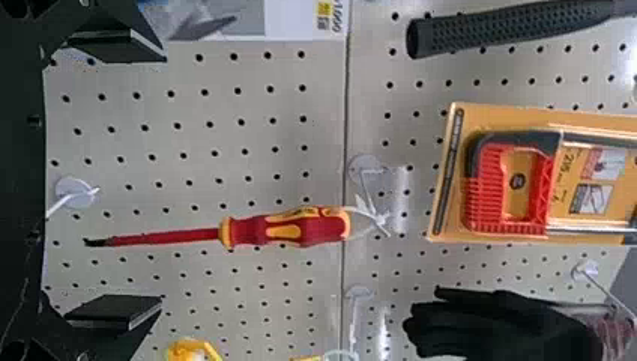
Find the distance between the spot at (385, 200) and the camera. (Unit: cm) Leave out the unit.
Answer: 36
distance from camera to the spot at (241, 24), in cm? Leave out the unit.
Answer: 20
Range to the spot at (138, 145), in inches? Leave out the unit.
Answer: 12
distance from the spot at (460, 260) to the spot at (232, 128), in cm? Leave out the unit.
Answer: 33
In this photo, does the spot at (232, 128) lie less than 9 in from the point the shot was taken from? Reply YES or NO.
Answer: NO
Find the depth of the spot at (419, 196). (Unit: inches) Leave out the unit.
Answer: 14
